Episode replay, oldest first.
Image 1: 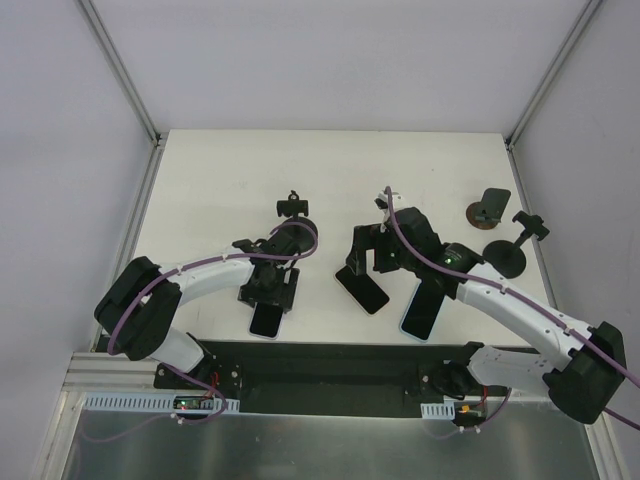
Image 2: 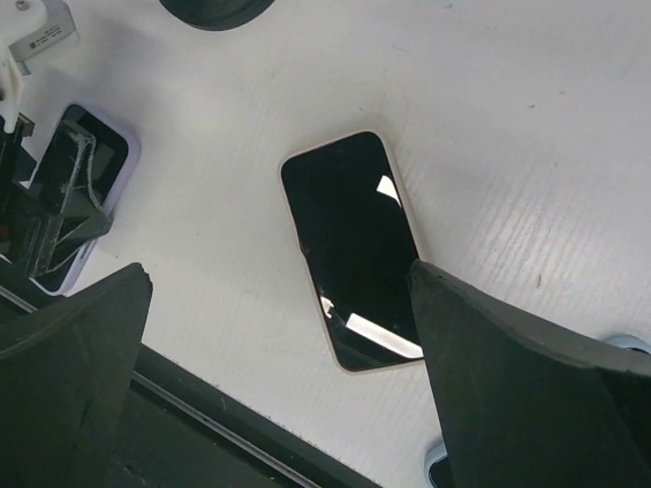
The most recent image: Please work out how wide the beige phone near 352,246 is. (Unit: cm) 7.0
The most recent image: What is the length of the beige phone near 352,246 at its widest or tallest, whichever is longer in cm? 14.7
